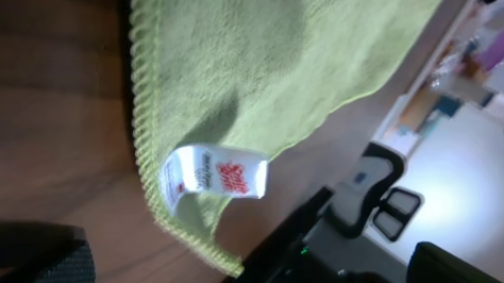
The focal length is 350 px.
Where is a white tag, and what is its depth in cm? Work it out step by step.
Location: (204, 167)
Edge pixels: (160, 183), (267, 163)
Span in pixels = √((267 − 160)² + (183 − 163)²) = 109 px
Actual span ≈ 3.2 cm
Depth = focal length × actual span ÷ span in pixels = 350 × 3.2 ÷ 109 = 10.3 cm
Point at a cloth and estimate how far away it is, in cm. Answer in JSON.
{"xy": [278, 25], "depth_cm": 11.3}
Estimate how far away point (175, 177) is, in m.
0.104
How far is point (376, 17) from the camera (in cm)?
20.3
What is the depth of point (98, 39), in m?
0.064
